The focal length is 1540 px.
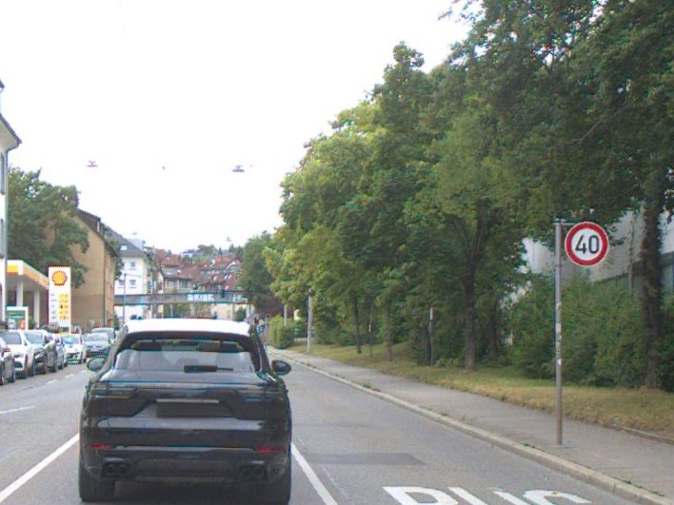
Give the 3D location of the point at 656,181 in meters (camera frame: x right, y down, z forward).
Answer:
(4.86, -1.02, 23.84)

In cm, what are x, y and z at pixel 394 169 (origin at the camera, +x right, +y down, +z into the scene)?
(161, -223, 4387)

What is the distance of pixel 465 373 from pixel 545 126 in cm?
2079

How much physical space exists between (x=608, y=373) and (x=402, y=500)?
64.6ft

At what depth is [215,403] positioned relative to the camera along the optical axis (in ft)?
43.2

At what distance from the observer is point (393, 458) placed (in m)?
20.0

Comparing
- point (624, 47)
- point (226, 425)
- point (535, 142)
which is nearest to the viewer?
point (226, 425)

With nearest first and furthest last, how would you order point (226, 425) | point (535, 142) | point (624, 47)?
point (226, 425), point (624, 47), point (535, 142)

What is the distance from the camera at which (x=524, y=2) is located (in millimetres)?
26409

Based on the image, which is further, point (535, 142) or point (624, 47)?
point (535, 142)

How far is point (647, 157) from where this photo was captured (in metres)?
25.7

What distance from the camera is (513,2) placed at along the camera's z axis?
26.5m

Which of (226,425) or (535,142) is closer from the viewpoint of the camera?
(226,425)

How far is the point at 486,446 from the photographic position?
75.1ft

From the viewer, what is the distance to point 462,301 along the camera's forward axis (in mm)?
46823

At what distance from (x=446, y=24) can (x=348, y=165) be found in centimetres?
2499

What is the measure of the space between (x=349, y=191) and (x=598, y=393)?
25903 millimetres

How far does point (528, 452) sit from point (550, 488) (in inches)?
161

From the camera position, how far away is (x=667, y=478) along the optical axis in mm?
16572

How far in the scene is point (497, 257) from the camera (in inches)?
2120

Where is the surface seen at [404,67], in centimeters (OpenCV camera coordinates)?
(190, -504, 4454)

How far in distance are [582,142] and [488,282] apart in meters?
25.3
